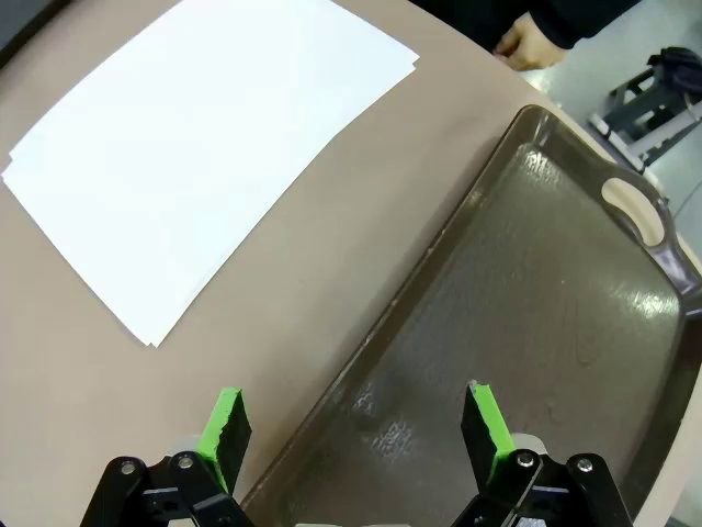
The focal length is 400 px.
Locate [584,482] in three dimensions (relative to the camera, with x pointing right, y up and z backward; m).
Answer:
(0.057, -0.051, -0.077)

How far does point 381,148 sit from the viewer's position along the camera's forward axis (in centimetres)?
27.8

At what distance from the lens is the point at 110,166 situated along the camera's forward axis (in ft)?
0.810

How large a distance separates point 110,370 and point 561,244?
34.0 cm

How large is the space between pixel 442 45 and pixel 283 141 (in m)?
0.176

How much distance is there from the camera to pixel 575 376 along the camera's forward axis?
263 mm

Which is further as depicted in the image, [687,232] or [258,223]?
[687,232]

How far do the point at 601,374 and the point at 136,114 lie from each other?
0.419 meters

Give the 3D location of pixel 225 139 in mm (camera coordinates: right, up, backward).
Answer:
(-91, 98, -263)

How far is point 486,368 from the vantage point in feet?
0.833

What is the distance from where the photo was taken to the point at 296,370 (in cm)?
24.2

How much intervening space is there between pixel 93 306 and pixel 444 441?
253mm

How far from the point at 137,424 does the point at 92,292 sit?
94mm

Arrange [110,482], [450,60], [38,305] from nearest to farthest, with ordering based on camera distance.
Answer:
[110,482] < [38,305] < [450,60]

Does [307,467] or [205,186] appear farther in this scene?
[205,186]

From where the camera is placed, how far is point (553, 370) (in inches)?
10.27

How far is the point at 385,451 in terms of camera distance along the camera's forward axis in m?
0.234

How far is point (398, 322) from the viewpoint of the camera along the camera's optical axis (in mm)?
242

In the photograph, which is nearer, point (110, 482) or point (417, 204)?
point (110, 482)

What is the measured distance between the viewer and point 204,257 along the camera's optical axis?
0.246 m

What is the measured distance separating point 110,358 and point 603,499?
10.60 inches

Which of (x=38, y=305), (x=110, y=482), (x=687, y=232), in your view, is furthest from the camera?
(x=687, y=232)

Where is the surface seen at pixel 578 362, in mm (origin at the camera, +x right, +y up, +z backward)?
(173, -67, -265)
